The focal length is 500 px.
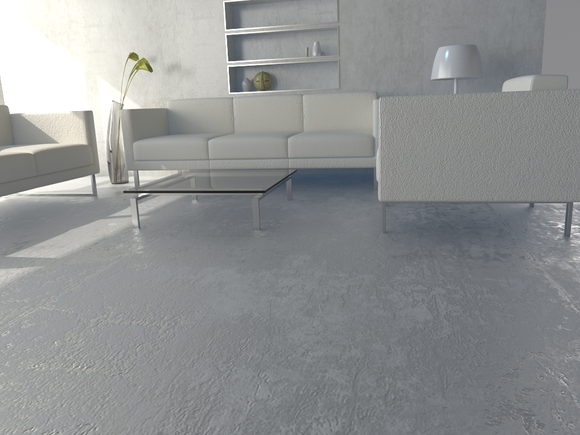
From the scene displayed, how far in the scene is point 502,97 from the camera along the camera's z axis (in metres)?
1.96

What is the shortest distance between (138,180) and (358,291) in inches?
101

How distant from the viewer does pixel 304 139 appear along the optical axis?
3.35 metres

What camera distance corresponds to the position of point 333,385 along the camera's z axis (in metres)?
1.05

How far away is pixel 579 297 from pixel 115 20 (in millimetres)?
4149

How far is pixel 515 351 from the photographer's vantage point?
1161mm

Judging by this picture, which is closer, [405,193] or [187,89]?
[405,193]

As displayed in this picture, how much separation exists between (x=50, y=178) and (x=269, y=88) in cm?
197

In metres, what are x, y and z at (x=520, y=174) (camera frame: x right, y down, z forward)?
(0.92, -0.17, 2.01)

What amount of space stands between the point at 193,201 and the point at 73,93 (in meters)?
2.14

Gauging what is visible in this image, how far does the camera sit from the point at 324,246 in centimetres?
208

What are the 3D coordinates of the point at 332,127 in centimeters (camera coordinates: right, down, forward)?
(33, -70, 389)

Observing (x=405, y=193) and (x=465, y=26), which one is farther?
(x=465, y=26)

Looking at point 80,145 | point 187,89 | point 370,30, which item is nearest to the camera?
point 80,145

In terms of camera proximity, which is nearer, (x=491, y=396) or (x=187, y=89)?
(x=491, y=396)

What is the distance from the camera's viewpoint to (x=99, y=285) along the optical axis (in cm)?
171

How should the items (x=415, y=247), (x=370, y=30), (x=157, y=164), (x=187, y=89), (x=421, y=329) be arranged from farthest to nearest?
(x=187, y=89)
(x=370, y=30)
(x=157, y=164)
(x=415, y=247)
(x=421, y=329)

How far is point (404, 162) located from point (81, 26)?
354 cm

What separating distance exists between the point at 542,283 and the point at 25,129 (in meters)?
3.42

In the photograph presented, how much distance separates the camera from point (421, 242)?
6.84 ft

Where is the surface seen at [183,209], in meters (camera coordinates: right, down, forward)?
(-0.63, -0.05, 2.96)

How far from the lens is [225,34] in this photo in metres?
4.14

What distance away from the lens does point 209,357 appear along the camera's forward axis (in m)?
1.19
